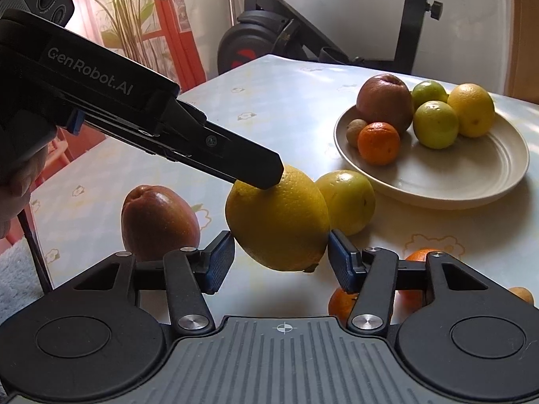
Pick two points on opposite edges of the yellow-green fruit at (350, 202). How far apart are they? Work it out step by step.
Actual size ~ 4.4 cm
Opposite edges: (339, 170), (360, 231)
Size in pixels = sqrt((360 - 339)**2 + (231 - 170)**2) = 65 px
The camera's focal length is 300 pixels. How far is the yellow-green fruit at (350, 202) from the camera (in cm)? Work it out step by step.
Depth = focal length * actual size / size in pixels = 300 * 4.4 / 65 = 20.3 cm
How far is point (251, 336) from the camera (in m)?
0.052
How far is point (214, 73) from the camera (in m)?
1.313
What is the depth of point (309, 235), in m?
0.128
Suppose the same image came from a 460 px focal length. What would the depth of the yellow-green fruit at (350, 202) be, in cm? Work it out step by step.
Depth = focal length * actual size / size in pixels = 460 * 4.4 / 65 = 31.1 cm
